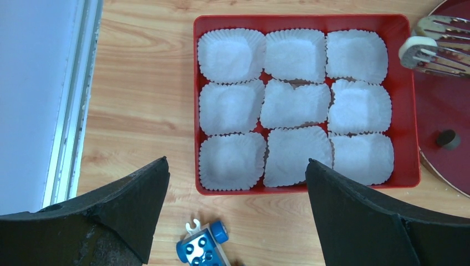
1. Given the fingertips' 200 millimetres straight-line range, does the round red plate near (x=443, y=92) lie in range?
Nope.
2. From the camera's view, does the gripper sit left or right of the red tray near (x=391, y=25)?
Left.
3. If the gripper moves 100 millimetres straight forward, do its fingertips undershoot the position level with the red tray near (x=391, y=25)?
Yep.
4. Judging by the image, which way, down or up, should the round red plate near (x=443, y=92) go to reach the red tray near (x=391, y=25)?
Up.
